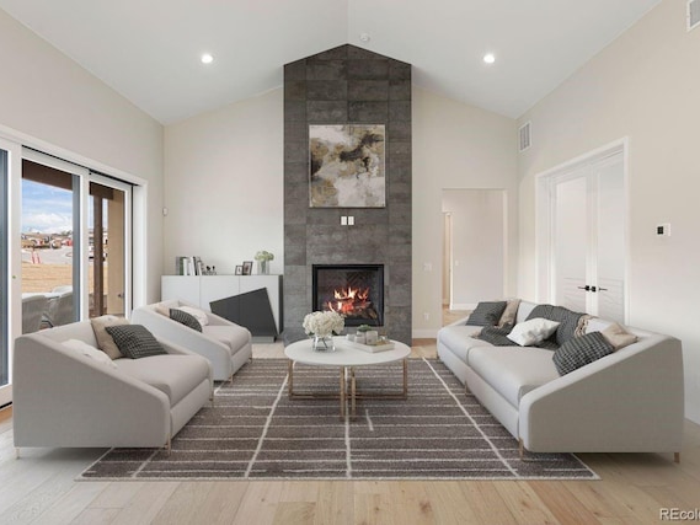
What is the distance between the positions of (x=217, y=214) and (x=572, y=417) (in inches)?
222

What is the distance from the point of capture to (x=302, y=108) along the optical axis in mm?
6496

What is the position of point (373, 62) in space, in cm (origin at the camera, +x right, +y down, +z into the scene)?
(31, -270, 649)

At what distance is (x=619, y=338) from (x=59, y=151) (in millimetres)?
4854

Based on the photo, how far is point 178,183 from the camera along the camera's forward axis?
7128mm

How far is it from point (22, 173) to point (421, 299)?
4991 mm

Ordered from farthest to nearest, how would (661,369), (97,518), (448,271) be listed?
(448,271), (661,369), (97,518)

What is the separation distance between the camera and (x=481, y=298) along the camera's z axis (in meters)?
10.5

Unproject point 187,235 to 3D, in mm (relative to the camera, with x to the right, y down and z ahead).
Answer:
(-2411, -402, 7125)

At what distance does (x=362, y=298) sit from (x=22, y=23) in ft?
15.2

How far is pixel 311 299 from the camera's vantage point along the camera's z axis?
6.48 meters

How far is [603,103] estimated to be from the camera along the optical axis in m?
4.72

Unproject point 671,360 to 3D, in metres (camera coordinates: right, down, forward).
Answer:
(1.84, 0.57, 2.78)

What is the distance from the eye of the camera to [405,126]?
6.51 metres

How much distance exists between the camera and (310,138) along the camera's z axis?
649 centimetres

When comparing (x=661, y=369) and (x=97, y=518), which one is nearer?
(x=97, y=518)

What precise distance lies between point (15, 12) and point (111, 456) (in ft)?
11.3

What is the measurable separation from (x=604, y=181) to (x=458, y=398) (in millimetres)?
2746

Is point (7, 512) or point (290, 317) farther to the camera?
point (290, 317)

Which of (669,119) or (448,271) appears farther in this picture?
(448,271)

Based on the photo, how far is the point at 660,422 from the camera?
2.79 meters

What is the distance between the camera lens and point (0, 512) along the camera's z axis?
2276mm

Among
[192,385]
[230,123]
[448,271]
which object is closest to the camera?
[192,385]
